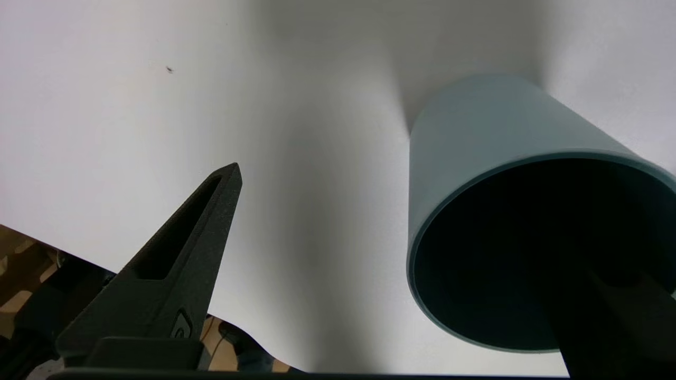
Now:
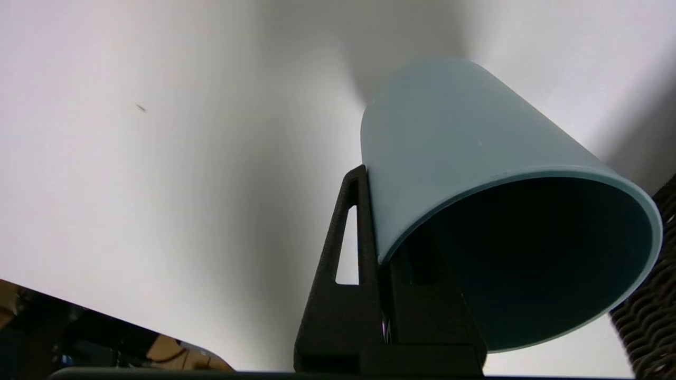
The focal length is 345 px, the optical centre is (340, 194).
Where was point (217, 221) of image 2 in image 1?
[256, 199]
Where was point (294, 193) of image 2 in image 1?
[343, 176]
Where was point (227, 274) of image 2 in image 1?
[264, 254]
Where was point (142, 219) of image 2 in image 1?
[178, 190]
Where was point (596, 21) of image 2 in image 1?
out of view
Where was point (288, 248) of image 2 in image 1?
[330, 234]
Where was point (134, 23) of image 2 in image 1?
out of view
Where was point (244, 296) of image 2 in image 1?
[280, 278]
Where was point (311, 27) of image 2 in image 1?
out of view
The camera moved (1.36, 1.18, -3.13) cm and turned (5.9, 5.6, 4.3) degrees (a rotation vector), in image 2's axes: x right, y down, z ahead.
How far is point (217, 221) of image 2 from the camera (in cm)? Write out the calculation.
Match in image 1: (256, 199)
Lens distortion: small
With the camera's turn undone = (256, 199) rotated by (-5.9, -5.6, -4.3) degrees = (220, 243)
Shift in y = 243 − 221 = 22 px
Pixels from centre = 243 − 194 = 49 px
Depth = (focal length × move down − pixels from centre × move ahead) ÷ shift = (345 × 1.18 − 49 × (-3.13)) ÷ 22 = (407.1 − (-153.37)) ÷ 22 = 560.47 ÷ 22 = 25.5 cm
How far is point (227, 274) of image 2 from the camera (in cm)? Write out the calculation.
Match in image 1: (264, 254)
Lens distortion: small
With the camera's turn undone = (264, 254) rotated by (-5.9, -5.6, -4.3) degrees = (232, 301)
Shift in y = 301 − 274 = 27 px
Pixels from centre = 301 − 194 = 107 px
Depth = (focal length × move down − pixels from centre × move ahead) ÷ shift = (345 × 1.18 − 107 × (-3.13)) ÷ 27 = (407.1 − (-334.91)) ÷ 27 = 742.01 ÷ 27 = 27.5 cm
